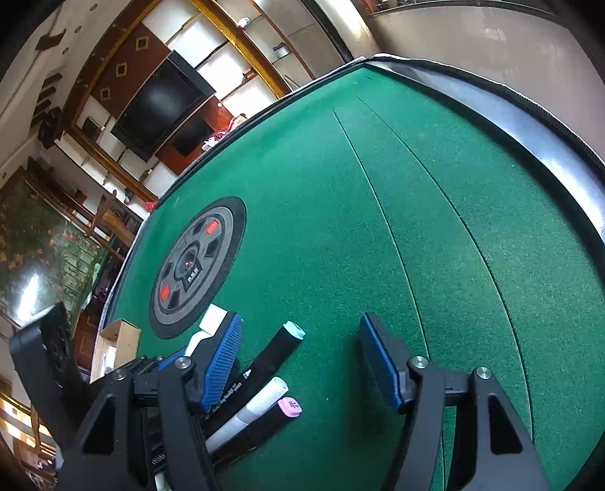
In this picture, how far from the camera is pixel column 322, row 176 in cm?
approximately 24.5 cm

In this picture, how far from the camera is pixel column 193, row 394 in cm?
approximately 6.2 cm

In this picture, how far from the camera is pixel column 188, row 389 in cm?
approximately 6.4 cm

